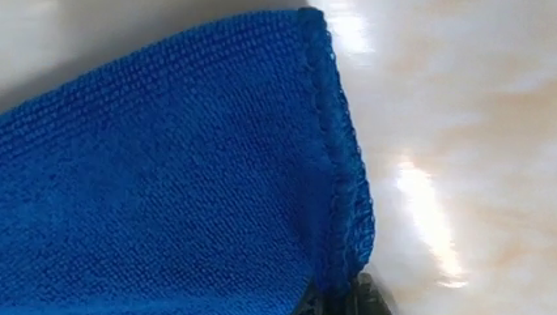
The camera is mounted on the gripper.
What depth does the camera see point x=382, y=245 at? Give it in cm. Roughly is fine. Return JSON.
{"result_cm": 16}
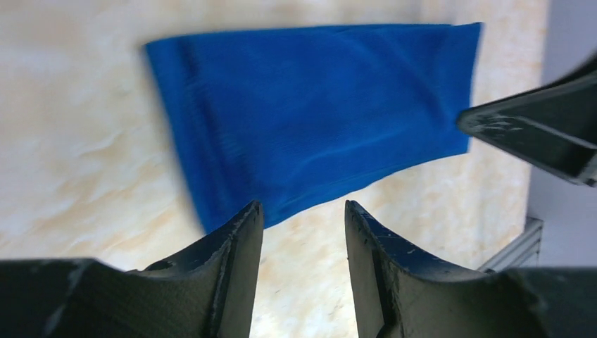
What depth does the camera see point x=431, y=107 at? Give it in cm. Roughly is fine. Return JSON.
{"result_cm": 34}
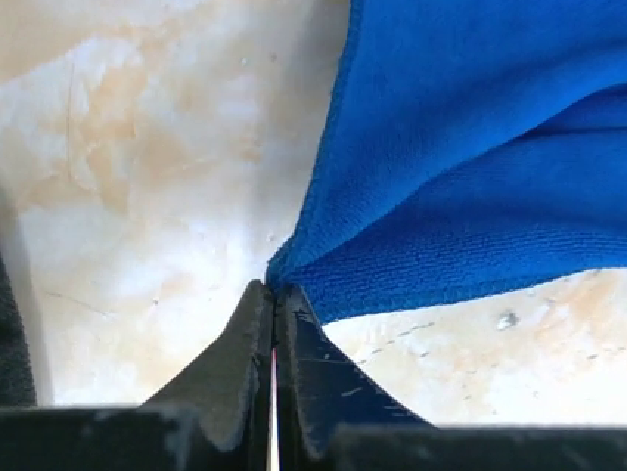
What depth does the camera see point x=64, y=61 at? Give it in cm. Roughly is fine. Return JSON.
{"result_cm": 18}
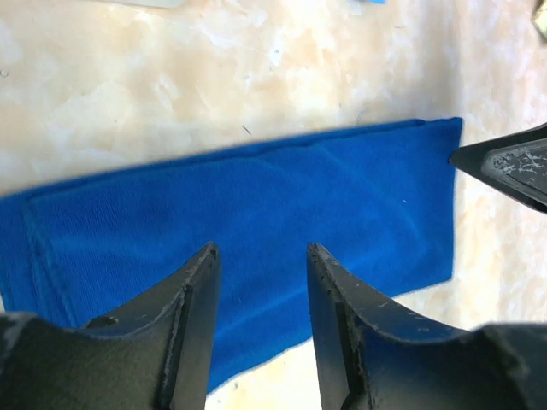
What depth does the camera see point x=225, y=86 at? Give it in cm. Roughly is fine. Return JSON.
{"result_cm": 22}
